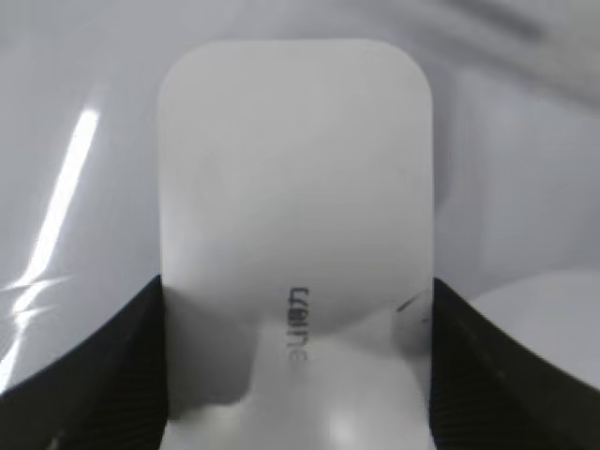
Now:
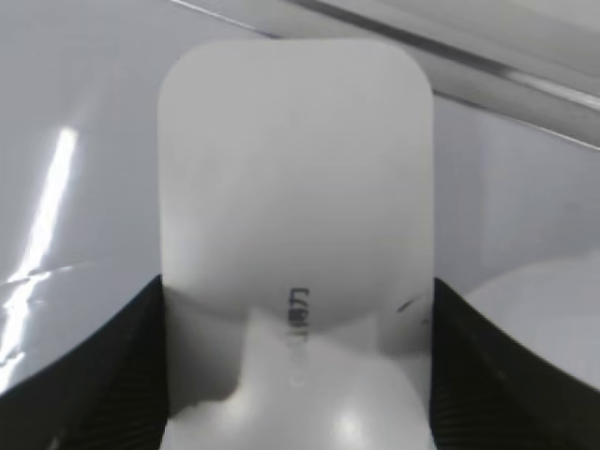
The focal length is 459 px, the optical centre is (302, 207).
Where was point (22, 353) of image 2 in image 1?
hidden
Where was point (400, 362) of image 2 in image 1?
moved
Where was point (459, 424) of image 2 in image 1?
on the gripper
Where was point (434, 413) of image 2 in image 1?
on the gripper
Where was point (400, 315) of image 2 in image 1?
moved
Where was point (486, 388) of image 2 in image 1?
on the gripper
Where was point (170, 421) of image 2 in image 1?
moved
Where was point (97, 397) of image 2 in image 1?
on the gripper
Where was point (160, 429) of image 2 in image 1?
on the gripper
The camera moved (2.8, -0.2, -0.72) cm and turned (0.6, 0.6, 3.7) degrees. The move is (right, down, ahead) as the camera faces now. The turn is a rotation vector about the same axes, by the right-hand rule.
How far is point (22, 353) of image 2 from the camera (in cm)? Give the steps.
Same point in image 1: hidden, so can't triangulate
Depth by eye ≈ 14.6 cm
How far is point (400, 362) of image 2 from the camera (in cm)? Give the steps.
Same point in image 1: it moved, so can't triangulate
Depth by eye ≈ 10.3 cm
